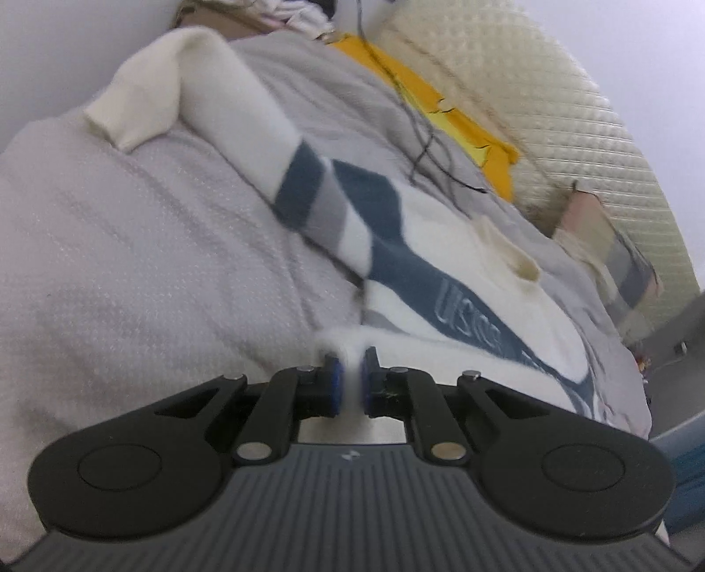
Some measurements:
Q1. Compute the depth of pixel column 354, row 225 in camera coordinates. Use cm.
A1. About 32.8 centimeters

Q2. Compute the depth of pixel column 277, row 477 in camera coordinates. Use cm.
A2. About 5.3 centimeters

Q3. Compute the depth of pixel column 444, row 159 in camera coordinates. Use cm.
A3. About 60.9 centimeters

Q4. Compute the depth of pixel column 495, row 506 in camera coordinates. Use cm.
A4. About 4.3 centimeters

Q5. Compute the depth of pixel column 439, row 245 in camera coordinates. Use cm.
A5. About 45.9 centimeters

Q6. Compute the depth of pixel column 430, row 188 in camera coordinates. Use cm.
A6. About 58.3 centimeters

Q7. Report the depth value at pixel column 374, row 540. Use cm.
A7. About 3.9 centimeters

